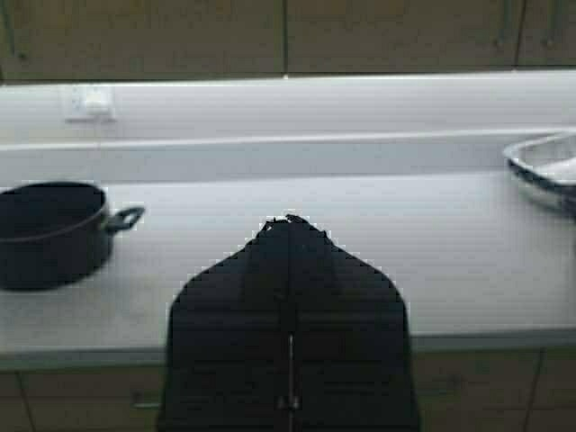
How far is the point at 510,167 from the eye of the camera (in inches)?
44.42

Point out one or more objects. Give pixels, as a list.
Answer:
- metal bowl (548, 167)

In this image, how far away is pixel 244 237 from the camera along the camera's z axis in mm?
960

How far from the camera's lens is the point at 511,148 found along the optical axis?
3.784 feet
